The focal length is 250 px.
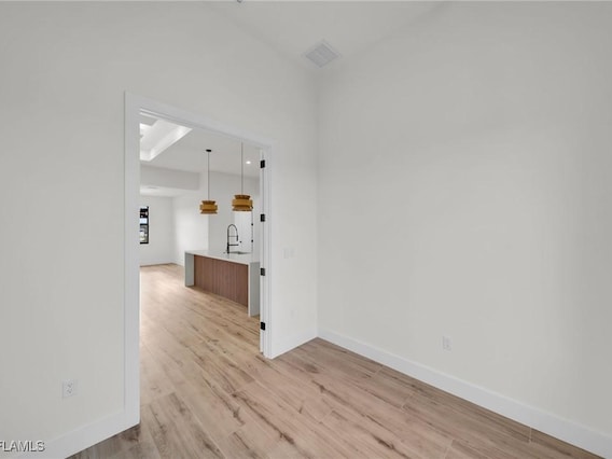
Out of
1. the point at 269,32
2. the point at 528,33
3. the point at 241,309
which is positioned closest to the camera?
the point at 528,33

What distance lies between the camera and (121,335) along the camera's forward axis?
1828mm

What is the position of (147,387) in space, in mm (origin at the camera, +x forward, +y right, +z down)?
(2303, -1410, 1410)

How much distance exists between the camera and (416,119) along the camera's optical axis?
93.9 inches

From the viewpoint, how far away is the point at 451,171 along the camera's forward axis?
2158mm

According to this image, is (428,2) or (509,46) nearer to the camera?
(509,46)

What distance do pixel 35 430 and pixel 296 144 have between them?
3067 millimetres

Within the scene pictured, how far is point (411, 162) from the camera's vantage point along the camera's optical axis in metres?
2.42

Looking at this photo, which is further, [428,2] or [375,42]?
[375,42]

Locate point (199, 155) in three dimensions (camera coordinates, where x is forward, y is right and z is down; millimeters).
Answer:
(5822, -2390, -1679)

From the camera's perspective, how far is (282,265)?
9.61 ft

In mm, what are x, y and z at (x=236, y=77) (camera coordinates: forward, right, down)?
(2500, -673, -1498)

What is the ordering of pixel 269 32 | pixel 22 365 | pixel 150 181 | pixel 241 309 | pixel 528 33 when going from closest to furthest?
pixel 22 365 → pixel 528 33 → pixel 269 32 → pixel 241 309 → pixel 150 181

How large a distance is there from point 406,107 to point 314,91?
1372 millimetres

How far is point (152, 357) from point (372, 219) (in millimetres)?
2863

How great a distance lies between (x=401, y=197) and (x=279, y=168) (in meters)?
1.37

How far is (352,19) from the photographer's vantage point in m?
2.38

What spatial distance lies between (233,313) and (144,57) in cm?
364

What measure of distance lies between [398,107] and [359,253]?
1.59m

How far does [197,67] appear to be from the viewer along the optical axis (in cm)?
222

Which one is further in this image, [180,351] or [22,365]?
[180,351]

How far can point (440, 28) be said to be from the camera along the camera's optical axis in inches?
87.9

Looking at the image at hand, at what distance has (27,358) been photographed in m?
1.51
